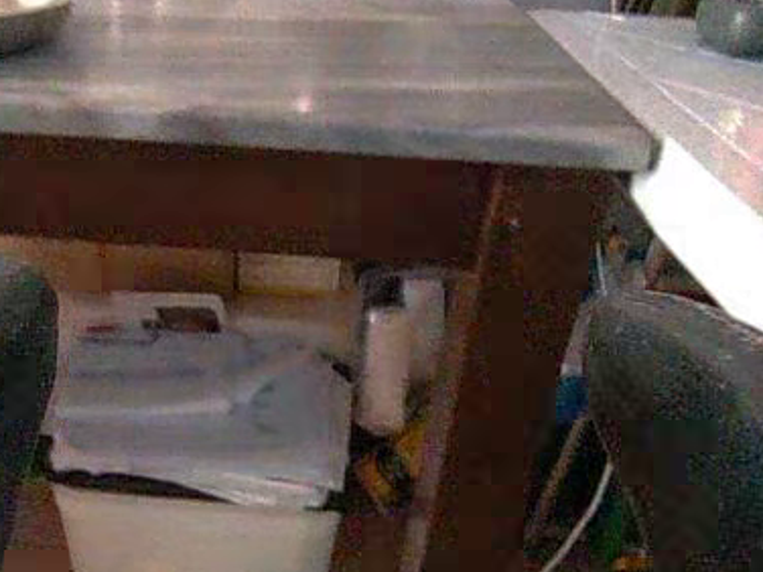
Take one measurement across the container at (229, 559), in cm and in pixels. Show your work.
Real size ≈ 29.9 cm
Edges: (68, 544), (326, 569)
Size in the image = √((326 − 68)² + (569 − 544)²) = 259 px
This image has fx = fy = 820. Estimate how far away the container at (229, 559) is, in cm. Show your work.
Depth = focal length × real size / size in the image = 820 × 29.9 / 259 = 94.7 cm
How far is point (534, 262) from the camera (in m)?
0.453
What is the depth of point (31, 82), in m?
0.437
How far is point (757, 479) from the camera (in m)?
0.070
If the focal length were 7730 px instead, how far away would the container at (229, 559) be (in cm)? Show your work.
Depth = focal length × real size / size in the image = 7730 × 29.9 / 259 = 892.4 cm
